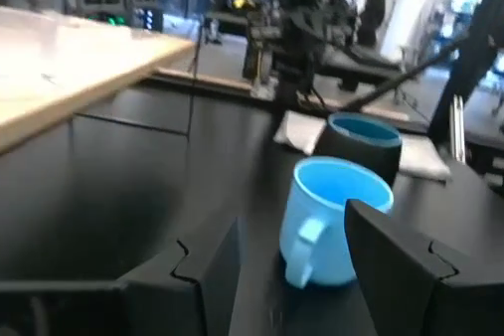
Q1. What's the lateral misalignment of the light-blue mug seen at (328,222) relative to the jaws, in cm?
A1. 3.8 cm to the right.

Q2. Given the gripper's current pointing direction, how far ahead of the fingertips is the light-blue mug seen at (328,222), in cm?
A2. 12.3 cm.

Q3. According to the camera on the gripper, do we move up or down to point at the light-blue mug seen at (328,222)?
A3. Down.

